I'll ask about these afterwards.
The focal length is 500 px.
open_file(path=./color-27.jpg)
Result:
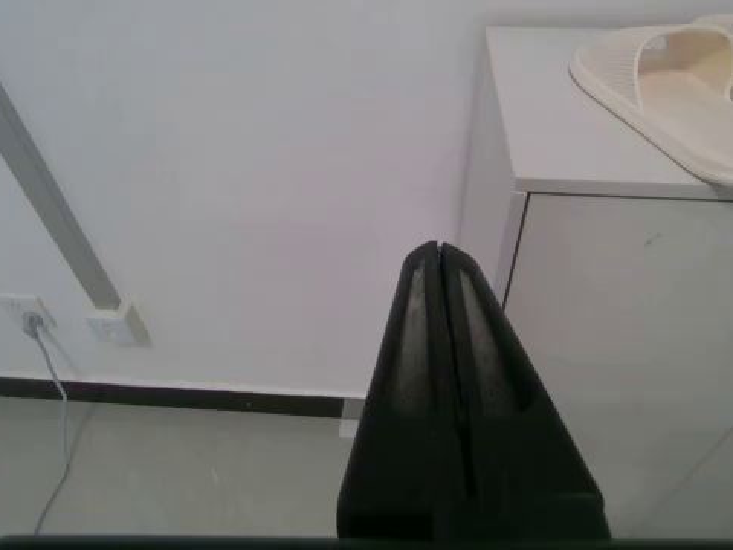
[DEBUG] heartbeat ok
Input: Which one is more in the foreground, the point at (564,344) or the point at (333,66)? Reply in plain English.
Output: I'd say the point at (564,344).
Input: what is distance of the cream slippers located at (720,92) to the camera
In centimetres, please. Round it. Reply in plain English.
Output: It's 27 cm away.
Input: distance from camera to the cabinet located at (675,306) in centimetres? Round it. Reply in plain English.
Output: It's about 28 cm away.
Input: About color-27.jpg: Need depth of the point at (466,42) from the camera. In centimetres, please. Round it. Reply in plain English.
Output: It's roughly 42 cm from the lens.
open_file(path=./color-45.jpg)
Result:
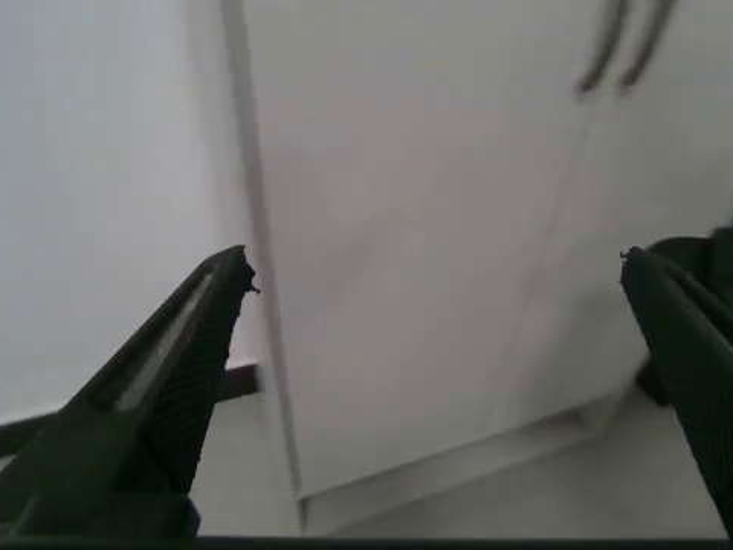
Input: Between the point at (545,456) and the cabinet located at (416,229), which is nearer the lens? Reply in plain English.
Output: The cabinet located at (416,229) is nearer the lens.
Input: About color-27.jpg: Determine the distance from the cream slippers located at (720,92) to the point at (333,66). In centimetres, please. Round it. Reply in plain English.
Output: Just about 31 cm.
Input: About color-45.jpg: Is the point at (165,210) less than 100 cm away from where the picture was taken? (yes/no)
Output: Yes
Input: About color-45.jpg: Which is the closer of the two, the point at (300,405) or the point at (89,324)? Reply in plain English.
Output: I'd say the point at (300,405).
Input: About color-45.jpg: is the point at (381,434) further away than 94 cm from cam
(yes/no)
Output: No
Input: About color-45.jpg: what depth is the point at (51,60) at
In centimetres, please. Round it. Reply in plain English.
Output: About 38 cm from the camera.
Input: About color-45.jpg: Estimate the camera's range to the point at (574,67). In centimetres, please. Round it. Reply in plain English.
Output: Somewhere near 26 cm.
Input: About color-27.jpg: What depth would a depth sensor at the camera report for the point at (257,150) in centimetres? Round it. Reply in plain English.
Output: 51 cm.
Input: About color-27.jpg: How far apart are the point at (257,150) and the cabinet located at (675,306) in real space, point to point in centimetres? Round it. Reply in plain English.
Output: ~40 cm
